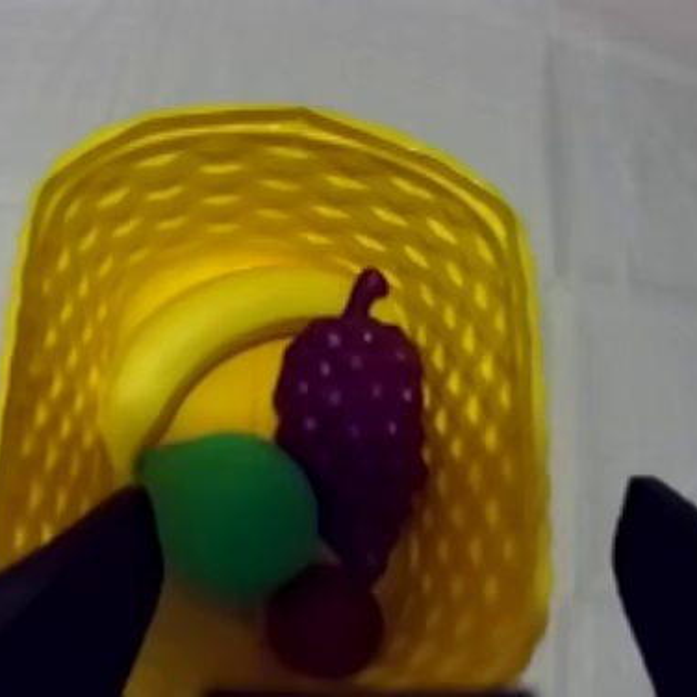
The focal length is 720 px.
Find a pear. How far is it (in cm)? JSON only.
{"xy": [230, 514], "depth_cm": 23.7}
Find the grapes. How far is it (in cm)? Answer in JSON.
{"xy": [354, 418], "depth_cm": 27.6}
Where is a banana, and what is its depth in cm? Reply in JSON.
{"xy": [191, 343], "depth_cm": 27.9}
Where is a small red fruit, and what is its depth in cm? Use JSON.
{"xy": [327, 620], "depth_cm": 25.5}
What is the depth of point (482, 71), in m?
0.408
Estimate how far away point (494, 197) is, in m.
0.261
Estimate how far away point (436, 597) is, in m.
0.278
